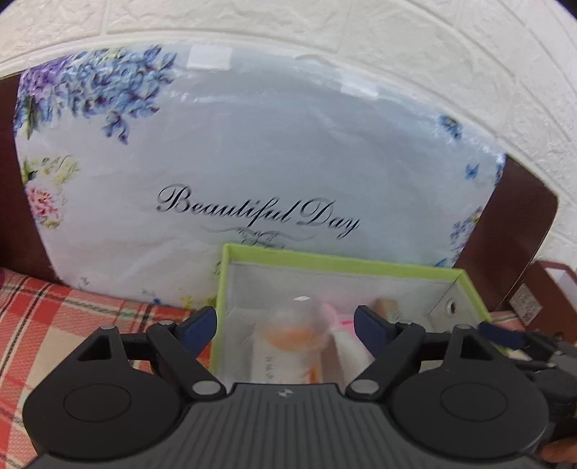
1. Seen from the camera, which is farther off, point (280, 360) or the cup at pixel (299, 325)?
cup at pixel (299, 325)
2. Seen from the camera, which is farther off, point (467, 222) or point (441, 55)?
point (467, 222)
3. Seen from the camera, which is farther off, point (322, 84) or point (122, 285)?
point (122, 285)
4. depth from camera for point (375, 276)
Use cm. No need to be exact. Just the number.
26
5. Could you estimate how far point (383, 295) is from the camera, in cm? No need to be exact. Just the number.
28
